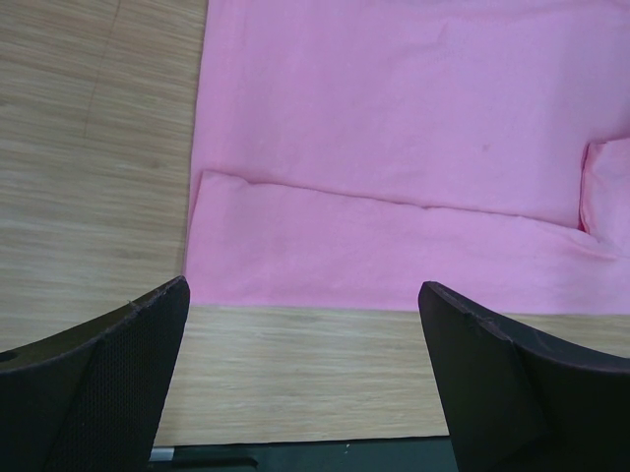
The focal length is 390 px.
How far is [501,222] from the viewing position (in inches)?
14.94

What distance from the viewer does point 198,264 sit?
0.973 ft

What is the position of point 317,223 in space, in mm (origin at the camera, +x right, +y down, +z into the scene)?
(1, -12, 323)

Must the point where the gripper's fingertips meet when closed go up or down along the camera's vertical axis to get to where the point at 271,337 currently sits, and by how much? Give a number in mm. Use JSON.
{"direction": "down", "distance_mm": 66}

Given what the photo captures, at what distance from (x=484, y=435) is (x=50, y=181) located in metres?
0.294

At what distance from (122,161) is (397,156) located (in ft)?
0.721

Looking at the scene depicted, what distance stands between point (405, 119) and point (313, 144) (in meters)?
0.087

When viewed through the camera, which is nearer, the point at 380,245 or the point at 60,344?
the point at 60,344

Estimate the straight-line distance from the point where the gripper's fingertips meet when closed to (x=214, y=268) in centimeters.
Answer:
16.9

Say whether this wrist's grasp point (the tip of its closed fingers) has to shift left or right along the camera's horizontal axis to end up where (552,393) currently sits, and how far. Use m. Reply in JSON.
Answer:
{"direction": "right", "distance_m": 0.046}

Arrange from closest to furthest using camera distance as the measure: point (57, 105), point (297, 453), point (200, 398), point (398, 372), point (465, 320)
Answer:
point (465, 320), point (57, 105), point (200, 398), point (297, 453), point (398, 372)

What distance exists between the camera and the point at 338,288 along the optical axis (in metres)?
0.336

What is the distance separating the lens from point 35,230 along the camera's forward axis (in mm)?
264

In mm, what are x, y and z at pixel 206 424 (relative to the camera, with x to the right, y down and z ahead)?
(-91, 154, 318)

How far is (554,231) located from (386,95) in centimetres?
23.3

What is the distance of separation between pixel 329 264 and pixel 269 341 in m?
0.083

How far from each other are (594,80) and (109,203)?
1.551ft

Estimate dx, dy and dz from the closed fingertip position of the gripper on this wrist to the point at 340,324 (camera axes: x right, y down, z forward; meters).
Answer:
(0.025, 0.059, 0.194)

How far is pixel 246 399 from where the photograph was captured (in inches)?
12.82

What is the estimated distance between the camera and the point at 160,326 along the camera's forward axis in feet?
0.388

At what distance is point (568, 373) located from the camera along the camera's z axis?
0.065 m

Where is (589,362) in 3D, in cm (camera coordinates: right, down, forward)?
(4.8, 2.2, 6.7)

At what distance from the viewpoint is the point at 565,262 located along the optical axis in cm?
41.2

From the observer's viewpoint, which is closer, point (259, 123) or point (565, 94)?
point (259, 123)

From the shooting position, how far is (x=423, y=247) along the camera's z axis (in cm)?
35.7

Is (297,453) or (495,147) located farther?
(495,147)

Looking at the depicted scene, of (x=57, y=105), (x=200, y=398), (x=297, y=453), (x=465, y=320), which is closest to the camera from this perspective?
(x=465, y=320)
